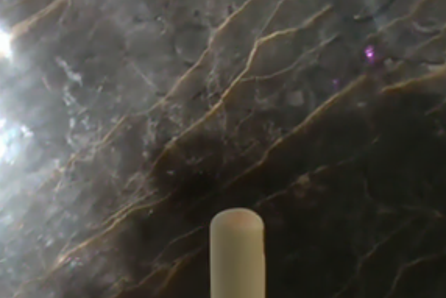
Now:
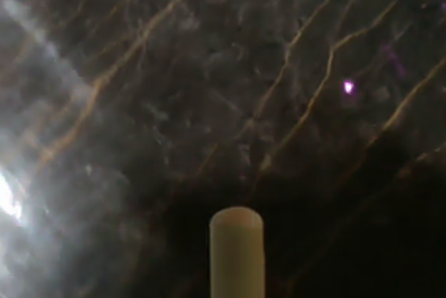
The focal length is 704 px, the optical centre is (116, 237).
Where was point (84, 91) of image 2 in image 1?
[0, 35]
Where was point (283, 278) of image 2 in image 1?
[166, 259]
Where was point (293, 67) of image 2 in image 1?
[215, 54]
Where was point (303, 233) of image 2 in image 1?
[194, 219]
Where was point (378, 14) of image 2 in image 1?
[309, 17]
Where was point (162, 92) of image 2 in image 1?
[80, 54]
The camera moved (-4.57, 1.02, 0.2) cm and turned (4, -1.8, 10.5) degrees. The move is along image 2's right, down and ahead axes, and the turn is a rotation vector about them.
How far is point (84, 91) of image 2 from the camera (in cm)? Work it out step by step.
Match in image 1: (0, 35)
Lens distortion: small
Corrected for the turn = (0, 35) rotated by (-4, 1.8, -10.5) degrees = (-5, 110)
Disparity in x = -5 − 84 = -89 px
Pixels from centre = -5 − 116 = -121 px
Depth = (focal length × move right − pixels from centre × move ahead) ÷ disparity = (704 × (-4.57) − (-121) × 0.2) ÷ (-89) = (-3217.28 − (-24.2)) ÷ (-89) = -3193.08 ÷ (-89) = 35.9 cm
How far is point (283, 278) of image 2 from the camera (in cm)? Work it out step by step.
Match in image 1: (166, 259)
Lens distortion: small
Corrected for the turn = (166, 259) rotated by (-4, 1.8, -10.5) degrees = (196, 297)
Disparity in x = 196 − 283 = -87 px
Pixels from centre = 196 − 116 = 80 px
Depth = (focal length × move right − pixels from centre × move ahead) ÷ disparity = (704 × (-4.57) − 80 × 0.2) ÷ (-87) = (-3217.28 − 16) ÷ (-87) = -3233.28 ÷ (-87) = 37.2 cm
